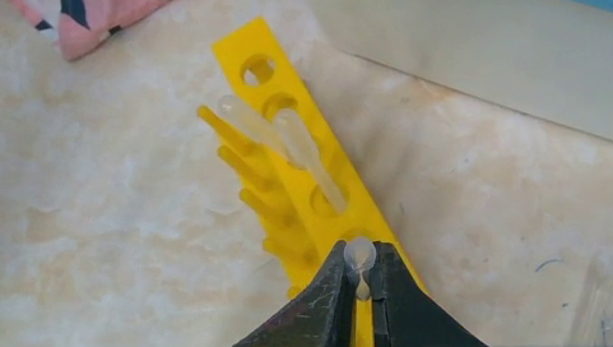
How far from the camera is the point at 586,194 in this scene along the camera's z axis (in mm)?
347

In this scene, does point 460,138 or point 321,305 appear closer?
point 321,305

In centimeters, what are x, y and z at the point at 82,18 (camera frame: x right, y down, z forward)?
(-18.3, -12.8, 48.4)

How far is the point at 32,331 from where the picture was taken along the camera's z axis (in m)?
0.426

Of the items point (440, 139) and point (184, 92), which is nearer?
point (440, 139)

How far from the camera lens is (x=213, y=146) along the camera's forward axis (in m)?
0.438

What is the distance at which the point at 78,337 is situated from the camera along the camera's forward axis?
16.31 inches

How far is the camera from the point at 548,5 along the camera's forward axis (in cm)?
24.4

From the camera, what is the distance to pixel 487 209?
0.362 meters

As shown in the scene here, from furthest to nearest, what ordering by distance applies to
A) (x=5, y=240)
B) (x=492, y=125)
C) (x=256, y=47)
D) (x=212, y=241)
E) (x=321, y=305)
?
(x=5, y=240) → (x=212, y=241) → (x=492, y=125) → (x=256, y=47) → (x=321, y=305)

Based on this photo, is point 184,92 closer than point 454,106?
No

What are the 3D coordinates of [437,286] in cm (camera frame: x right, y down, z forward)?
(8.7, 7.4, 35.5)

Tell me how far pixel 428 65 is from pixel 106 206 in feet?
0.871

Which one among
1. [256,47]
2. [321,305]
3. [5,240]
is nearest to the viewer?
[321,305]

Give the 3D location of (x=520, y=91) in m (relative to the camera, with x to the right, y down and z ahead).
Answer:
(0.139, -0.053, 0.343)

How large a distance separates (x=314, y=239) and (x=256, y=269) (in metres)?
0.112

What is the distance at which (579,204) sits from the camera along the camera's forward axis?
346mm

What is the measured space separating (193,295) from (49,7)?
304 millimetres

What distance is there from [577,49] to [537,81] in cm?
5.4

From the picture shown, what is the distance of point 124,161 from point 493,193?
0.285m

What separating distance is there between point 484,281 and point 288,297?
133 mm

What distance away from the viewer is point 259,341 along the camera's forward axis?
0.281 ft

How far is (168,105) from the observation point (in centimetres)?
46.2
